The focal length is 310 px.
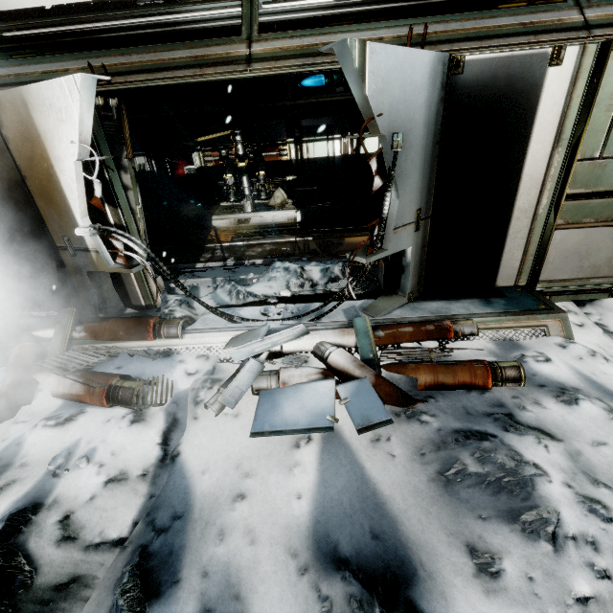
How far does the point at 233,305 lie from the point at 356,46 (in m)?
3.28

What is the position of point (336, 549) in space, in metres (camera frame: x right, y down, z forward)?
(0.20, 1.63, 2.06)

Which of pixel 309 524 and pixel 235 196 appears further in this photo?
pixel 235 196

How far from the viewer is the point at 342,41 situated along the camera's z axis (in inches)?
91.3

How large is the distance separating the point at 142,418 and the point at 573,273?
5534 millimetres

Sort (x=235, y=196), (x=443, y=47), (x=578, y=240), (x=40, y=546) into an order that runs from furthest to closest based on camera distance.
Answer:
(x=235, y=196) → (x=578, y=240) → (x=443, y=47) → (x=40, y=546)

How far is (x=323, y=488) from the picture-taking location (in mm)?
2463

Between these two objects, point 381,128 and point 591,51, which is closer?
point 381,128

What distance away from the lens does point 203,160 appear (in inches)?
441

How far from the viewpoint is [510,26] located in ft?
10.8

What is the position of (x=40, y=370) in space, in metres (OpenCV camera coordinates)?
(-3.04, 0.73, 3.50)

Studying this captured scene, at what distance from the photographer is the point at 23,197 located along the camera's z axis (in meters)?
3.95

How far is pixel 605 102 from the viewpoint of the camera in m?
3.19

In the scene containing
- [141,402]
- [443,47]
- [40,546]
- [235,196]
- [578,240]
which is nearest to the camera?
[40,546]

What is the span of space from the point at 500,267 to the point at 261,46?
13.4 ft

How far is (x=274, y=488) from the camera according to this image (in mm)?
2502

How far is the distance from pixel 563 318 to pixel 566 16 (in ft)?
10.8

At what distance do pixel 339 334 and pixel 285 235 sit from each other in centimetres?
609

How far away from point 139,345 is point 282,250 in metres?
4.72

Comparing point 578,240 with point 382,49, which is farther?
point 578,240

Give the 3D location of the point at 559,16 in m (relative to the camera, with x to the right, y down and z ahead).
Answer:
(2.72, -3.11, 3.29)

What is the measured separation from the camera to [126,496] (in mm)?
2523

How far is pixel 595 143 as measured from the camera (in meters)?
3.37
